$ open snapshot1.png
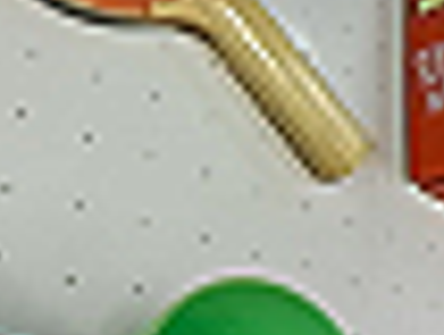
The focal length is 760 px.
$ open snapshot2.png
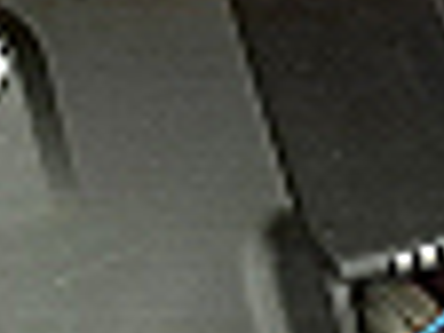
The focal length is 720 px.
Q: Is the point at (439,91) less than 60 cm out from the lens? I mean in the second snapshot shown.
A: Yes
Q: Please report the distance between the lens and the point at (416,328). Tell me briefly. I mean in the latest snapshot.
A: 36.7 cm or so.
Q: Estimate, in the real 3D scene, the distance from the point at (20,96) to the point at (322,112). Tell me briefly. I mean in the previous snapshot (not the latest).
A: 12.3 cm or so.
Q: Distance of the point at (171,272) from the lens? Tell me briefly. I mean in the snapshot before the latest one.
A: Maybe 27.8 cm.
